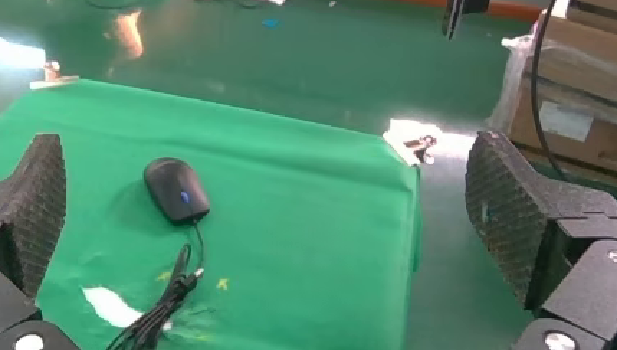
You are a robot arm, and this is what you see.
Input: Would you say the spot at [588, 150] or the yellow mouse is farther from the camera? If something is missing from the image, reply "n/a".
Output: n/a
Input: Find a mouse. Give the pixel, then the depth in cm. If something is missing from the image, reply "n/a".
Output: [176, 190], 74.6 cm
Input: Is the distance from the camera to the spot at [580, 170] smaller than the distance from the camera to the spot at [361, 223]? Return a boolean.
Output: False
